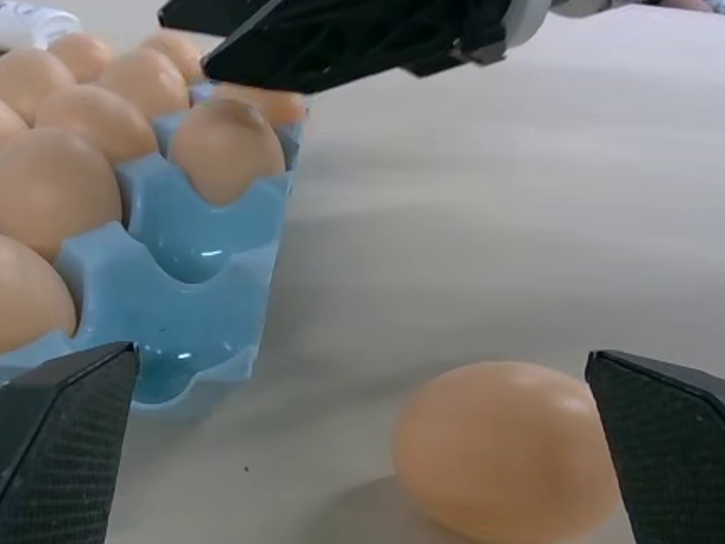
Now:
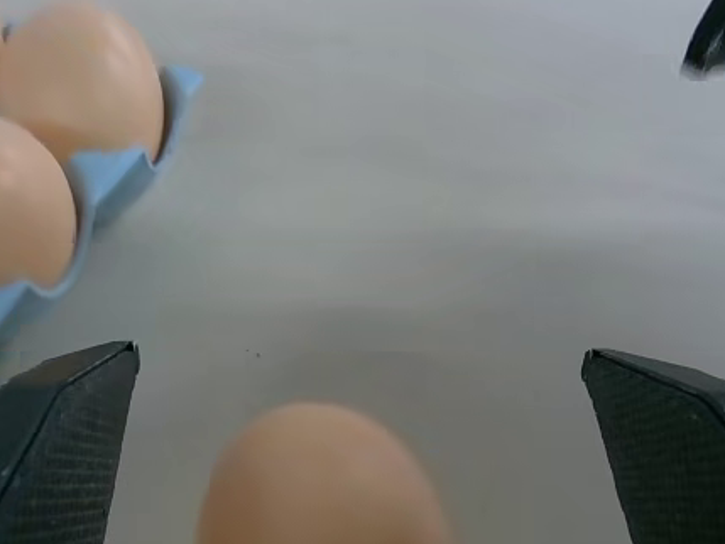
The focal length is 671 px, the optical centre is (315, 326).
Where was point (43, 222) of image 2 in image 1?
moved
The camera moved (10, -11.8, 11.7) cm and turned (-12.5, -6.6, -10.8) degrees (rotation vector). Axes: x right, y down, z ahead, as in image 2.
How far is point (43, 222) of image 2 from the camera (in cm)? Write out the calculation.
Same point in image 1: it moved, so can't triangulate
Estimated depth: about 13.1 cm
